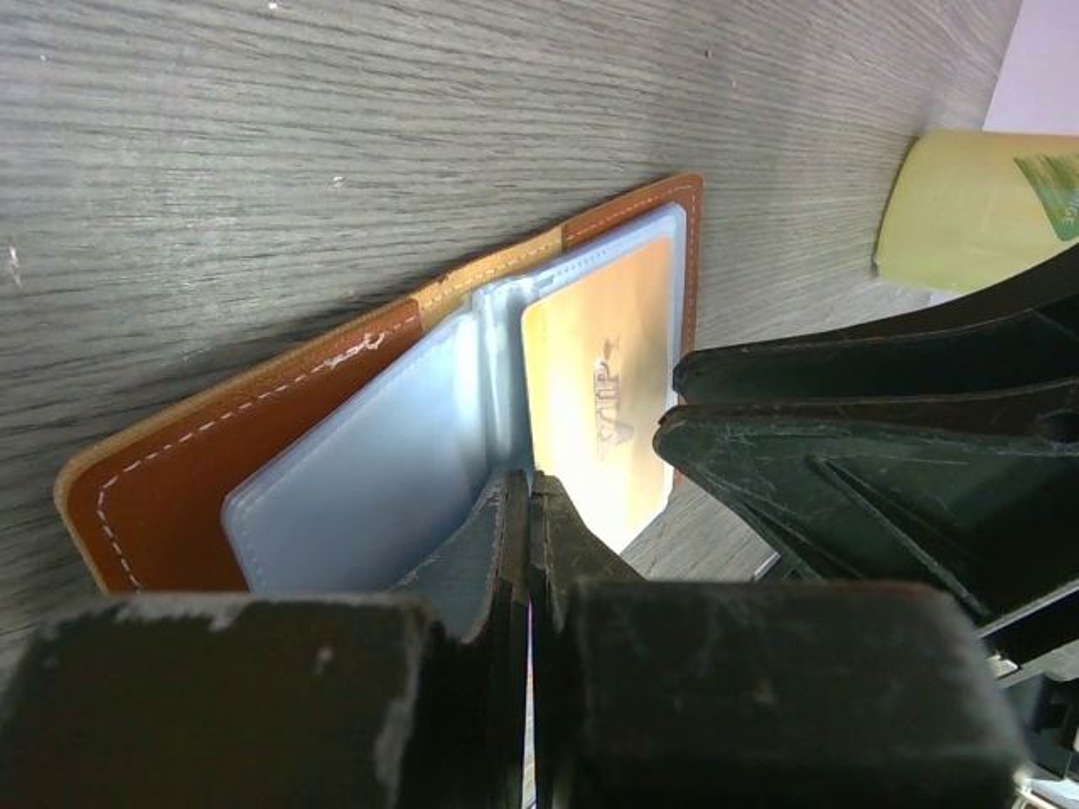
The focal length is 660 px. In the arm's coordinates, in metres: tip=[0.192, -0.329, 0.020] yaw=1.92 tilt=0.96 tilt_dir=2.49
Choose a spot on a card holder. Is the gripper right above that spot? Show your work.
Card holder: pixel (373, 489)
Spot straight below the gripper: (497, 476)
Error right in the image ≈ -0.041 m
Error up in the image ≈ 0.019 m
Image right, in the arm's axes = (cos(yaw), sin(yaw)) = (cos(1.92), sin(1.92)) = (-0.342, 0.940)
Image up, in the arm's axes = (-sin(yaw), cos(yaw)) = (-0.940, -0.342)
Move = error right × image right + error up × image up = -0.041 × (-0.342, 0.940) + 0.019 × (-0.940, -0.342) = (-0.004, -0.045) m
New position = tip + move = (0.192, -0.329) + (-0.004, -0.045) = (0.188, -0.374) m
Length of the move = √((-0.004)² + (-0.045)²) = 0.045 m
Lined up (within 0.02 m)? 0.045 ≥ 0.02, so no
